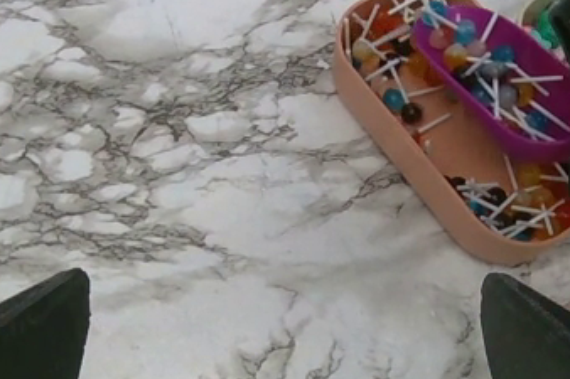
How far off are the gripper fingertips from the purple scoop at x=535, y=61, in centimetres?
28.6 cm.
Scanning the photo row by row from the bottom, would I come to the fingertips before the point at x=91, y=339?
No.
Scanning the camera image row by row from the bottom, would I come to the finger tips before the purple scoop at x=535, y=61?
Yes.
